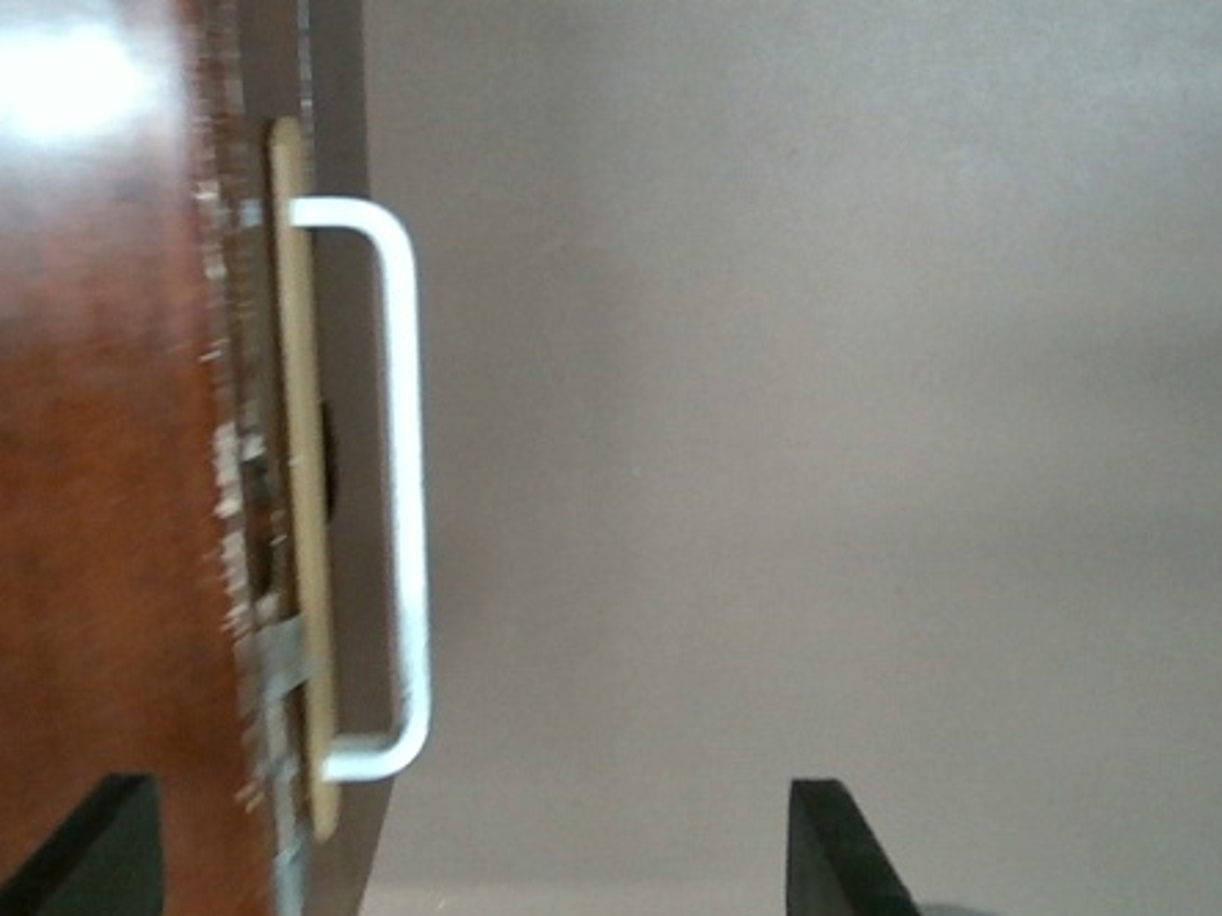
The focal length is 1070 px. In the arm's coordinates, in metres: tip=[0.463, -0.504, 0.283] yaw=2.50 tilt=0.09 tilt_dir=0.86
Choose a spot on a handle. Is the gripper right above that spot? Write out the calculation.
Handle: pixel (357, 754)
Spot straight below the gripper: (521, 453)
Offset right in the image ≈ -0.046 m
Offset up in the image ≈ -0.057 m
Image right, in the arm's axes = (cos(yaw), sin(yaw)) = (cos(2.50), sin(2.50)) = (-0.801, 0.598)
Image up, in the arm's axes = (-sin(yaw), cos(yaw)) = (-0.598, -0.801)
Move = offset right · image right + offset up · image up = -0.046 · (-0.801, 0.598) + (-0.057) · (-0.598, -0.801) = (0.071, 0.018) m
Goal = tip + move = (0.463, -0.504) + (0.071, 0.018) = (0.534, -0.486) m
Length of the move = √(0.071² + 0.018²) = 0.073 m
Lined up (within 0.02 m)? 0.073 ≥ 0.02, so no
